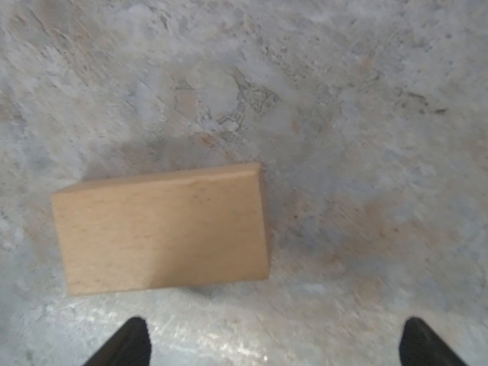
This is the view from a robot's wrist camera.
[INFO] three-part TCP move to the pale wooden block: 35 millimeters to the left / 26 millimeters up / 12 millimeters forward.
